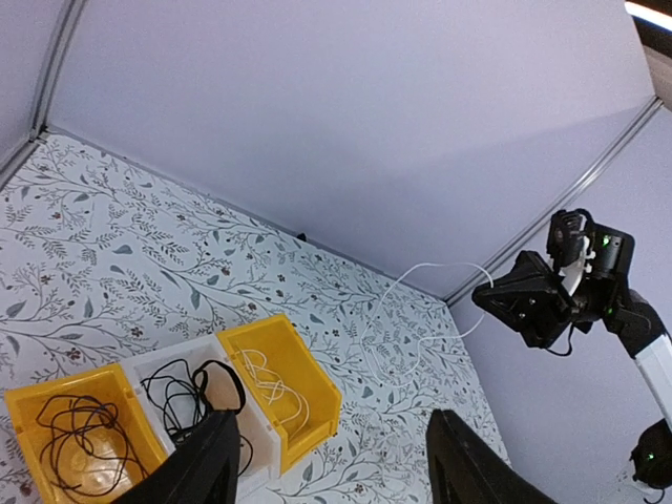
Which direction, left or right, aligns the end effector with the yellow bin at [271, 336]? left
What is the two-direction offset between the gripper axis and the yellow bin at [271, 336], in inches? left: 3 inches, down: 9 inches
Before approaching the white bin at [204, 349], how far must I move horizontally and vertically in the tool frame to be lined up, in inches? left: 6 inches, down: 7 inches
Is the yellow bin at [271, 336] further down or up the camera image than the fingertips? up
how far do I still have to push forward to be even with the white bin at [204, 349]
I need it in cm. ~22 centimeters
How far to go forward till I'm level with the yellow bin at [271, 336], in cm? ~32 centimeters
